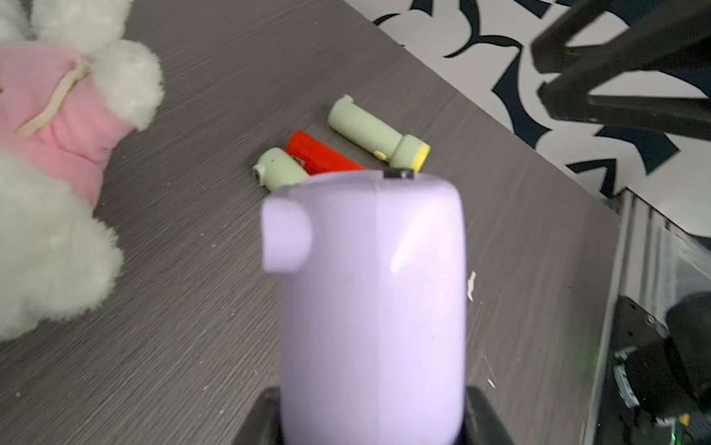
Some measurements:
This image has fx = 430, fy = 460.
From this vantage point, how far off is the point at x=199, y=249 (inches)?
14.8 in
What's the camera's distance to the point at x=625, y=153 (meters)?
0.645 m
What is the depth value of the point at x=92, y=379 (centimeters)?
30.4 cm
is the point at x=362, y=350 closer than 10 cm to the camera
yep
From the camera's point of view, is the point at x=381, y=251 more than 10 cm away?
nope
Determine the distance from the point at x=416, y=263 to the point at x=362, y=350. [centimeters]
1.5 cm
